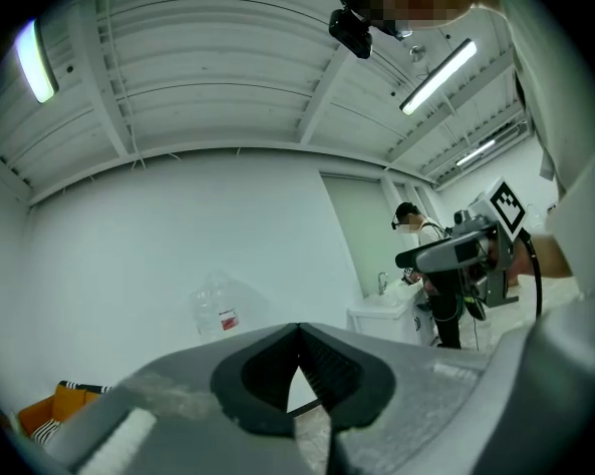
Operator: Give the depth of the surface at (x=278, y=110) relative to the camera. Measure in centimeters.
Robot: 133.4 centimeters
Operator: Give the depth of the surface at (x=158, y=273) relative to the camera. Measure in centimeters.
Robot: 93.8 centimeters
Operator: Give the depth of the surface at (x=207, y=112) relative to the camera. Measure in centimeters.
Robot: 112.4 centimeters
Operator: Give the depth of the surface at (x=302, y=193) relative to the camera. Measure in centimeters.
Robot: 168.8 centimeters
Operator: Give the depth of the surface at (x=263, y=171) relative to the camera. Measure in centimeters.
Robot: 161.1 centimeters
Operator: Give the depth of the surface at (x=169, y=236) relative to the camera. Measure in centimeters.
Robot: 106.0 centimeters
